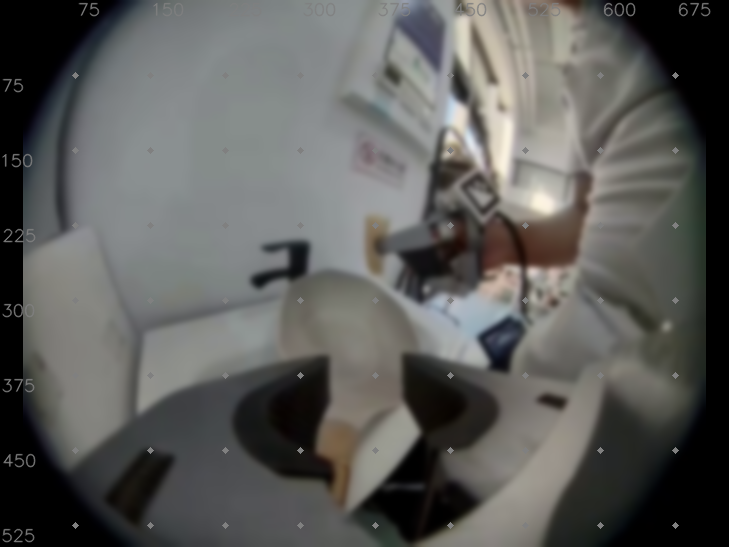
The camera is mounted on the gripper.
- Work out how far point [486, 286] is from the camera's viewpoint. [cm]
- 260.3 cm
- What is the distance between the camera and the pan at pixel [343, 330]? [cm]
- 38.5 cm
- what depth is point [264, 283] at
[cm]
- 28.0 cm
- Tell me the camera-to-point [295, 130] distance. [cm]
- 27.0 cm
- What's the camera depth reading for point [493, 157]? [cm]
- 207.2 cm
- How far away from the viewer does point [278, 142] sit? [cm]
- 26.1 cm
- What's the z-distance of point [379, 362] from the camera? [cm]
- 32.9 cm
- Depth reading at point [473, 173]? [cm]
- 17.8 cm
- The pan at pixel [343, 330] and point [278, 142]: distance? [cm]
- 45.9 cm
